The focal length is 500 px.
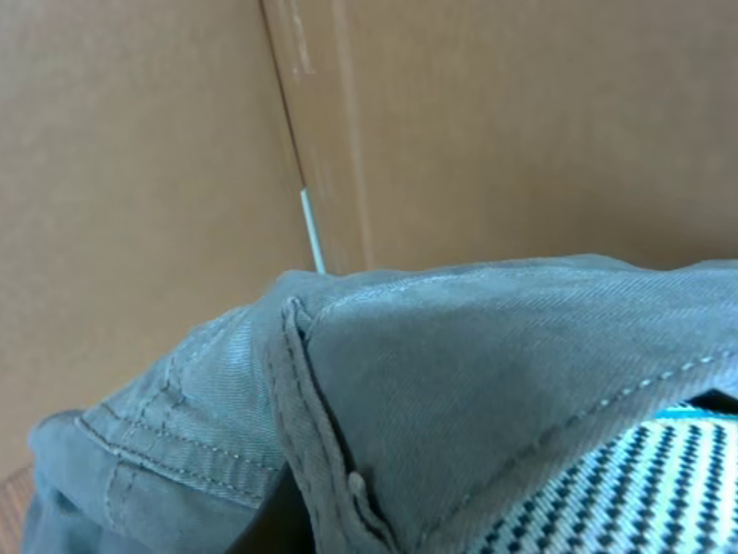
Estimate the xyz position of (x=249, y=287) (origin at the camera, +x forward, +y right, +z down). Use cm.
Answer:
(48.7, -11.5, 1.0)

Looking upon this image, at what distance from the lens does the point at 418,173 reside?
0.305 metres

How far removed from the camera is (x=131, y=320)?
0.424 metres

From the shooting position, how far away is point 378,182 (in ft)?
1.135

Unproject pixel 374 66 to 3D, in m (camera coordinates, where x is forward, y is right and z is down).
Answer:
(0.288, 0.003, -0.121)

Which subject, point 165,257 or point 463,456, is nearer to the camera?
point 463,456

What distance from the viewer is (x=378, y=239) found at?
386 millimetres

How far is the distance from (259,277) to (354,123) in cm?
20.9

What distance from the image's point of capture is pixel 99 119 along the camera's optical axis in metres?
0.325

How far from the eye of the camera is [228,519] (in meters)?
0.103

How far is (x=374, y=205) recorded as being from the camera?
1.198 ft

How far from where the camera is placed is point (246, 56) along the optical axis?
0.363 metres

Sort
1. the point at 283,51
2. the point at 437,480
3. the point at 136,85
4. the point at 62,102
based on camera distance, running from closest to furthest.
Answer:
the point at 437,480 → the point at 62,102 → the point at 136,85 → the point at 283,51

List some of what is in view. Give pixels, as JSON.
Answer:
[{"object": "grey shorts", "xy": [500, 370]}]

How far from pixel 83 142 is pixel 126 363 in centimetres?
20.5

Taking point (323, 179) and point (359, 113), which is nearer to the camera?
point (359, 113)

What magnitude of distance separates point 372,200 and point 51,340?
27.0 cm

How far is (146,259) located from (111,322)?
63mm
